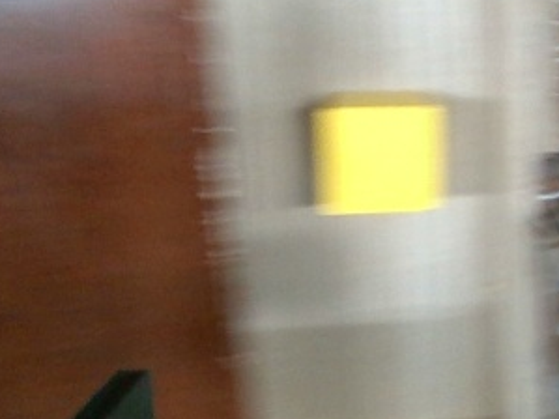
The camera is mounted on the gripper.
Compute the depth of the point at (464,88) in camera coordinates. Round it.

0.36m

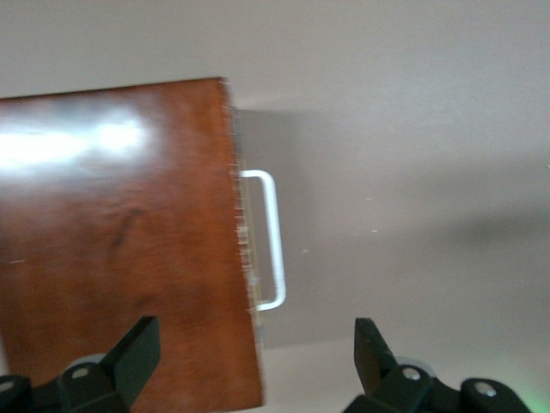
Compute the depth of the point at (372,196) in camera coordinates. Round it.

0.55m

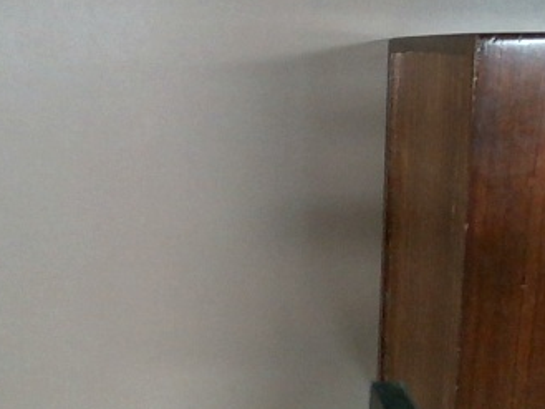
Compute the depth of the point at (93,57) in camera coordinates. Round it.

0.57m

